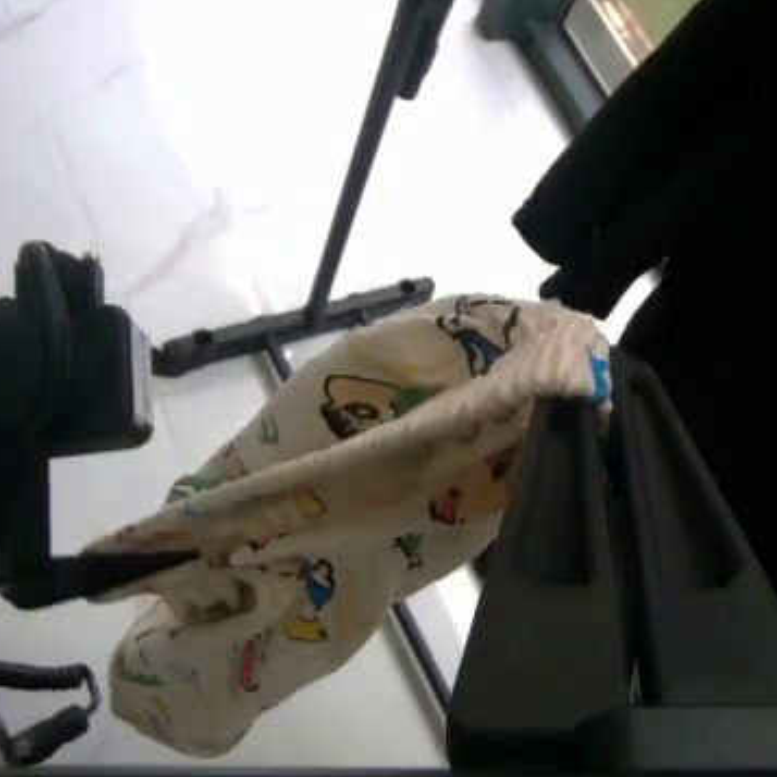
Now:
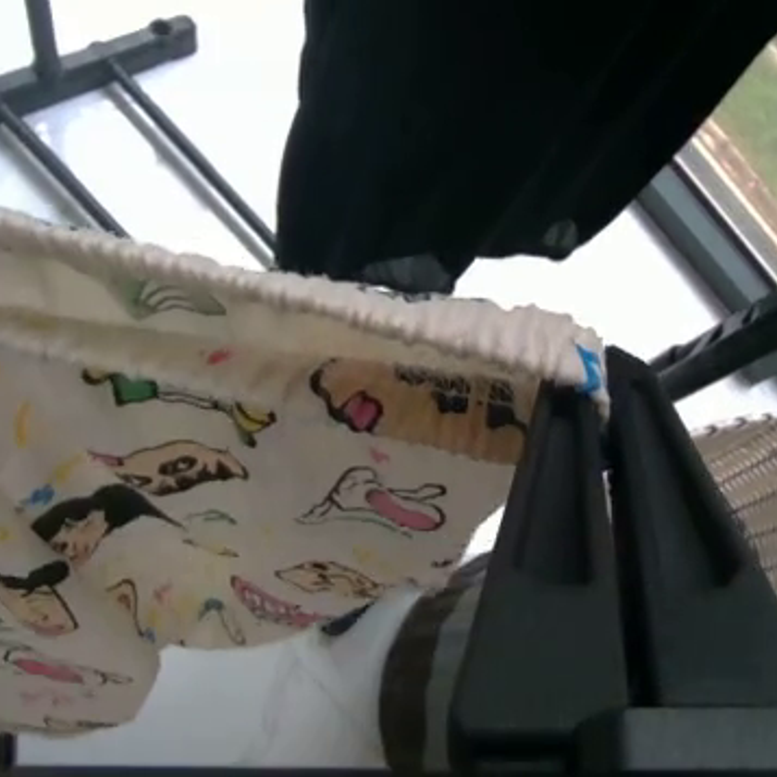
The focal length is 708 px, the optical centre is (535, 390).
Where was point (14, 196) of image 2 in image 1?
[257, 414]
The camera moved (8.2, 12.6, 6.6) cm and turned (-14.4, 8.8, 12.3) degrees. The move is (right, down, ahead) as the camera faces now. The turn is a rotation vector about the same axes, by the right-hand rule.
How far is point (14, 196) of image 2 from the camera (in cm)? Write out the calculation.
In image 1: (257, 414)
Lens distortion: too large to triangulate
Depth by eye ≈ 82.5 cm
